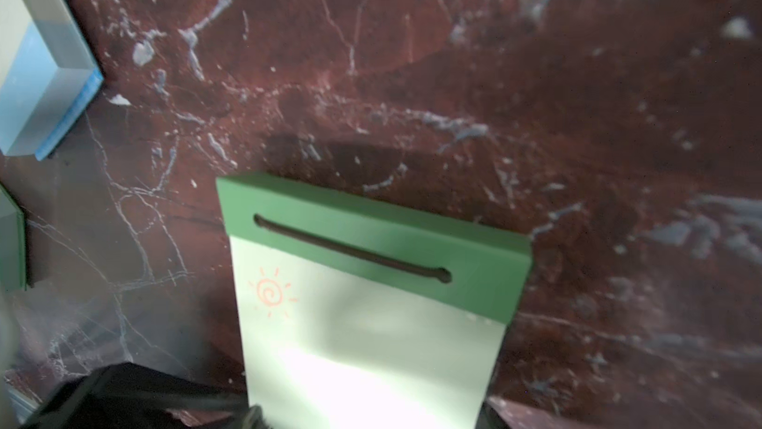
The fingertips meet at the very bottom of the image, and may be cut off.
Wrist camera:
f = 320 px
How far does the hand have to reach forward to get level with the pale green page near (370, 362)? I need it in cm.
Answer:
1.1 cm
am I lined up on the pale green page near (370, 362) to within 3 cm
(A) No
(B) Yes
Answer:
B
